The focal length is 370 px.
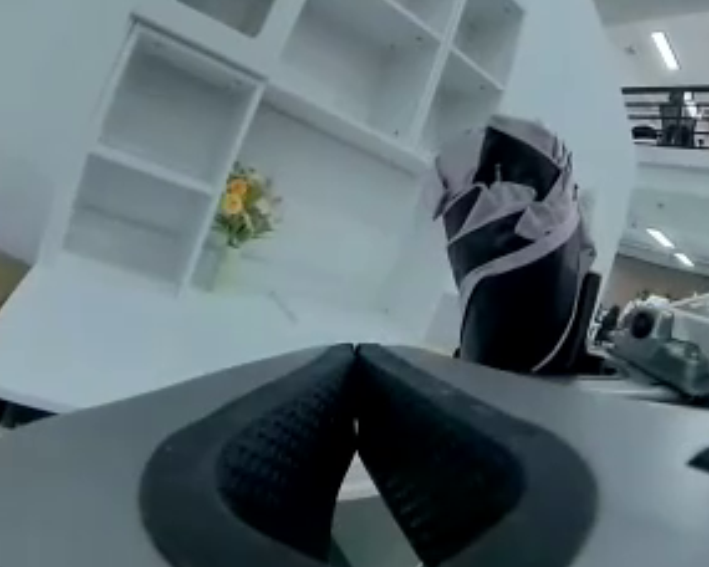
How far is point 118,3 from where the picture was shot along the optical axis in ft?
2.15

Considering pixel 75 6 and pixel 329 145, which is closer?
pixel 75 6

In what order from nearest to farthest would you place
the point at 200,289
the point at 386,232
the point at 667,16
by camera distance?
the point at 200,289 → the point at 386,232 → the point at 667,16

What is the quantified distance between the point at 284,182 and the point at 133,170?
426mm

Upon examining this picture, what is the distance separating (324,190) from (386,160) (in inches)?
9.90

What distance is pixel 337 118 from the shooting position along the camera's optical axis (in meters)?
0.84

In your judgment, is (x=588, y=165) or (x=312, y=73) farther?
(x=588, y=165)

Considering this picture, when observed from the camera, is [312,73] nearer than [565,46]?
Yes

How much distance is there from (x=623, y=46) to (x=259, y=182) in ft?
21.52

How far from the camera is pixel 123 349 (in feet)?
1.85

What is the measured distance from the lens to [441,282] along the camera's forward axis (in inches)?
47.55

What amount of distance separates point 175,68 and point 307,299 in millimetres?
791

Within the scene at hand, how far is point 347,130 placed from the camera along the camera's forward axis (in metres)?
0.95

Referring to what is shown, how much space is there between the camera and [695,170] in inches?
132.65

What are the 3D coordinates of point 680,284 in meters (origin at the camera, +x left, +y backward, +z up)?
(-4.791, -4.690, -0.339)

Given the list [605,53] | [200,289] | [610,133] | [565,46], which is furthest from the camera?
[610,133]

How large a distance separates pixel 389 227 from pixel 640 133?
5.07 metres

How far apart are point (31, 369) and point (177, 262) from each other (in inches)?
20.07

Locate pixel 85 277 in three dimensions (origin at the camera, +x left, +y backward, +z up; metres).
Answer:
(0.549, -0.694, -0.017)

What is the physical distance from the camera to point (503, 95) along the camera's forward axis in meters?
1.05

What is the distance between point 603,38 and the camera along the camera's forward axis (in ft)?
5.52

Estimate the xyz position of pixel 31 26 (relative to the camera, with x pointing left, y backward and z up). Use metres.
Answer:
(0.798, -0.582, 0.550)

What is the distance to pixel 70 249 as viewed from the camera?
782 mm
